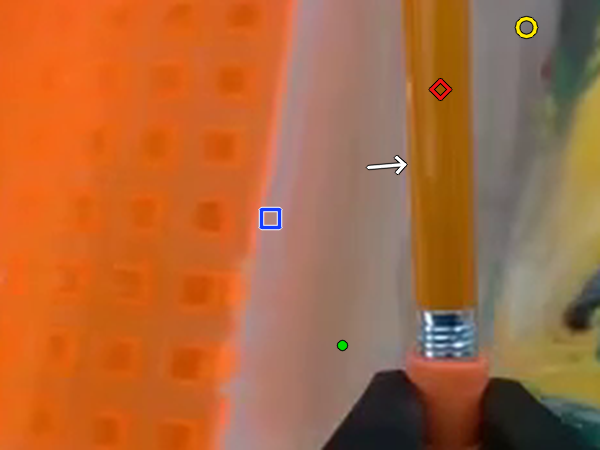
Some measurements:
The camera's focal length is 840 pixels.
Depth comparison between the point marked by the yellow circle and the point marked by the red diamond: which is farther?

Looks like the point marked by the yellow circle.

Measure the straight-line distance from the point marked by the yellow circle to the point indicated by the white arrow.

roughly 1.6 in

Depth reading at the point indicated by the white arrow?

I'd say 7.2 in.

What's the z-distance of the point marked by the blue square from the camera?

Depth: 7.2 in.

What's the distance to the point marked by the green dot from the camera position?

I'd estimate 7.0 in.

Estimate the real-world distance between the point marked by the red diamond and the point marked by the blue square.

Around 3.6 in.

